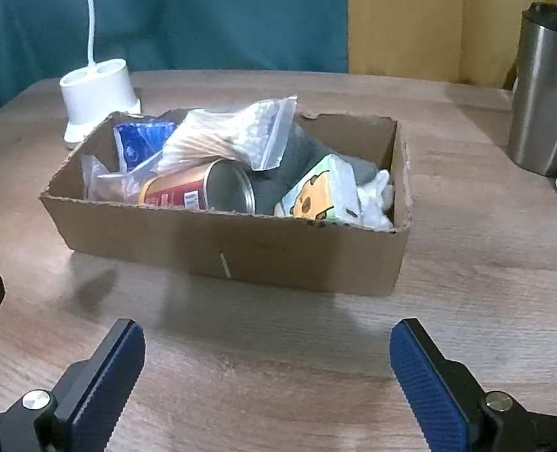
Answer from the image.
How far is pixel (x=187, y=76) from where the picture was taken? Answer in a sentence.
It's about 55.1 cm away.
Could you figure out which of pixel (x=456, y=151) and pixel (x=300, y=433) is farther away? Answer in a sentence.
Pixel (x=456, y=151) is more distant.
Estimate the distance between the camera and pixel (x=514, y=185). Tell me briefly.
31.8 cm or so.
Find the real distance, not the image one, between pixel (x=456, y=151) and pixel (x=514, y=185). Answer in a sentence.
That's roughly 7.3 cm.
Compute the depth of pixel (x=230, y=80) in camera coordinates. Answer in a sentence.
The camera is 52.6 cm from pixel (x=230, y=80).
distance from camera to pixel (x=549, y=303)? Tell me briefly.
Depth: 22.3 cm.
What depth does the camera see pixel (x=142, y=258) at? Tell me briefly.
Roughly 26.7 cm.
